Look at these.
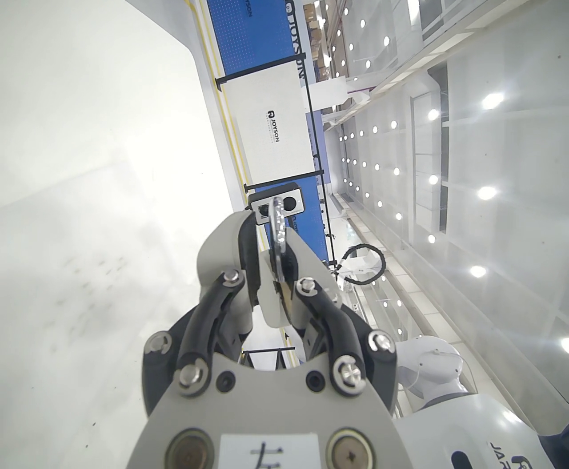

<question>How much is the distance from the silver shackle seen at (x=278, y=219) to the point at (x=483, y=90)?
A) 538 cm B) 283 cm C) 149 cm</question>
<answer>A</answer>
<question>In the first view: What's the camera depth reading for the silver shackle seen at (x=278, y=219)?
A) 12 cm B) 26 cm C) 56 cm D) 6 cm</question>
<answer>A</answer>
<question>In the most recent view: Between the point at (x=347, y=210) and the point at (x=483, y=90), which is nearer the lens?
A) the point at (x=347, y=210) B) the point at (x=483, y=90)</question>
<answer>B</answer>
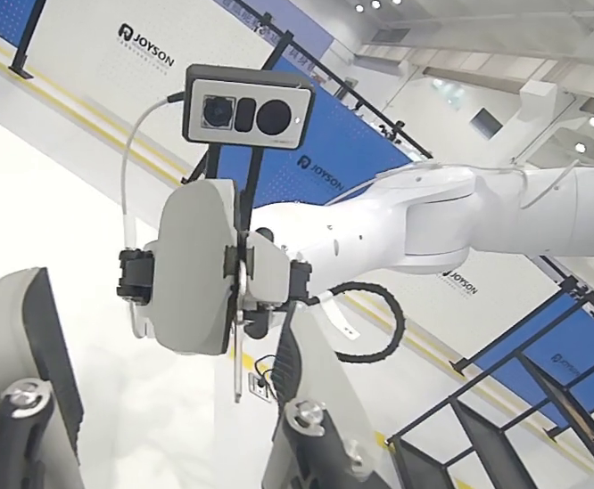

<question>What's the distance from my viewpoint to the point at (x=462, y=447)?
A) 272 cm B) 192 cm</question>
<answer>A</answer>
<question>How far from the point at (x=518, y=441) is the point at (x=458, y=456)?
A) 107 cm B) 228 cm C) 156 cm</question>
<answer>C</answer>
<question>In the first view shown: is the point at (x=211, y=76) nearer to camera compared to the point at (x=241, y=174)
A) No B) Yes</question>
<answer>B</answer>
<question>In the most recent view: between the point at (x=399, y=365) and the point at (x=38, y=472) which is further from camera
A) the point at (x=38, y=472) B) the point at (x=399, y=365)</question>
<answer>B</answer>
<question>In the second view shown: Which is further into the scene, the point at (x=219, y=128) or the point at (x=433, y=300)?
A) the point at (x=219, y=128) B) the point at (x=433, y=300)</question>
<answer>B</answer>
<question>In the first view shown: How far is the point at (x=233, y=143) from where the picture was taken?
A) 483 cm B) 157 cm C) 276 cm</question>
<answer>C</answer>
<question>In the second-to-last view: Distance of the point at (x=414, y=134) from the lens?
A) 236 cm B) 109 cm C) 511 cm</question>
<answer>C</answer>
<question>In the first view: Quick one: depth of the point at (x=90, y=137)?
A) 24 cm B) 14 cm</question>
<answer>A</answer>
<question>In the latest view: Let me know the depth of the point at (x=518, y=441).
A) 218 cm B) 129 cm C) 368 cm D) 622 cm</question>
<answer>C</answer>
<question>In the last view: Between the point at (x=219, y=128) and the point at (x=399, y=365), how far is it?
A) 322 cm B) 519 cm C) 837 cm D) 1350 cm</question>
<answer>A</answer>
